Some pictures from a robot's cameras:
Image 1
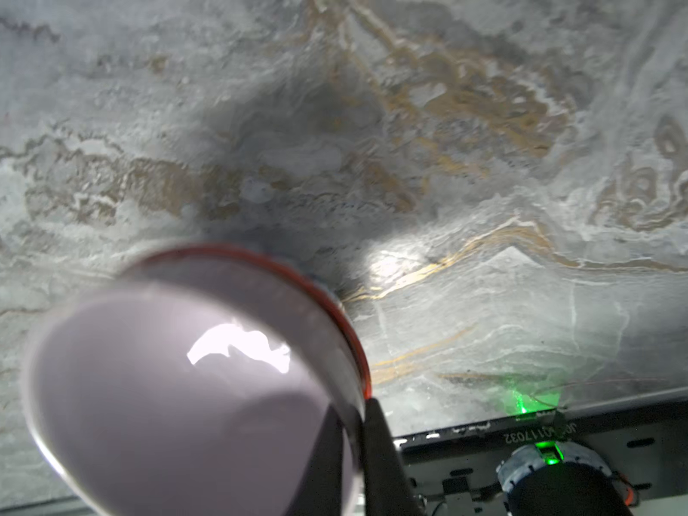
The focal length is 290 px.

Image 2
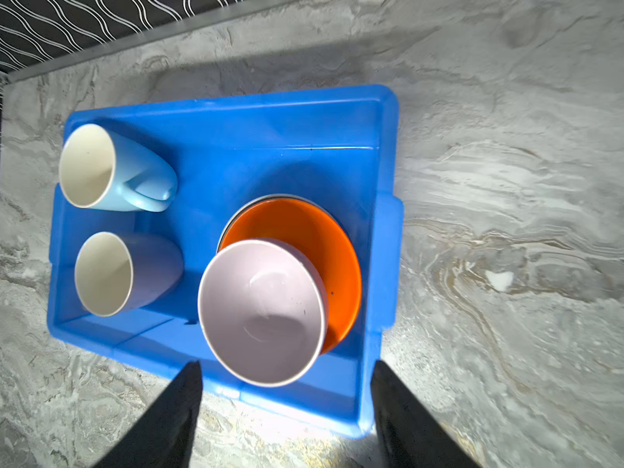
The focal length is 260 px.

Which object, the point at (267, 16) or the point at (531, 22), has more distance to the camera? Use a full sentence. Ranking the point at (267, 16) and the point at (531, 22) by depth, the farther comes out as the point at (267, 16).
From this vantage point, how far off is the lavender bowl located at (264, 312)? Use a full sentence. Judging by eye, the lavender bowl located at (264, 312) is 26.8 cm from the camera.
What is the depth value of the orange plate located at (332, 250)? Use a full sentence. In camera coordinates, the orange plate located at (332, 250) has a depth of 25.6 cm.
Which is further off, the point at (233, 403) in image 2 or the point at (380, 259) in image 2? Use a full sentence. Of the point at (233, 403) in image 2 and the point at (380, 259) in image 2, the one with the larger depth is the point at (233, 403) in image 2.
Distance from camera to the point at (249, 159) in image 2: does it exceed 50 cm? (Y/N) N
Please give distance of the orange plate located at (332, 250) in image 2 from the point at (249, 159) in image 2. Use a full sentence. The vector from the orange plate located at (332, 250) in image 2 to the point at (249, 159) in image 2 has a length of 15.6 cm.
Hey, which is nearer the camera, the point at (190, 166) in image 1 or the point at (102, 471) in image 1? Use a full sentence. Between the point at (190, 166) in image 1 and the point at (102, 471) in image 1, the lens is nearest to the point at (102, 471) in image 1.
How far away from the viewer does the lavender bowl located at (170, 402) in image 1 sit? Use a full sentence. The estimated depth of the lavender bowl located at (170, 402) in image 1 from the camera is 13.3 cm.
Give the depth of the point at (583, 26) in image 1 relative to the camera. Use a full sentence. The point at (583, 26) in image 1 is at a depth of 11.1 cm.
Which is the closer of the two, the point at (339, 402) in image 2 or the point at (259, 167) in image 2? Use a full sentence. Out of the point at (339, 402) in image 2 and the point at (259, 167) in image 2, closest to the camera is the point at (339, 402) in image 2.
